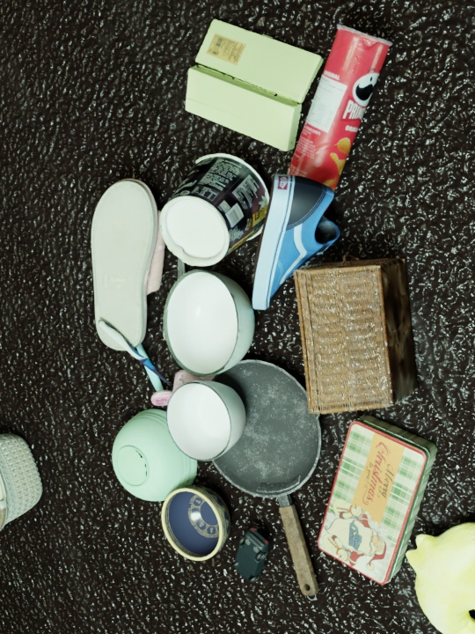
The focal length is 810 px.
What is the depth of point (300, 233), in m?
1.014
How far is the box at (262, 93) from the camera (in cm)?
111.6
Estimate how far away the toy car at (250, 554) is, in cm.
120.8
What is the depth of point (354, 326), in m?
0.976
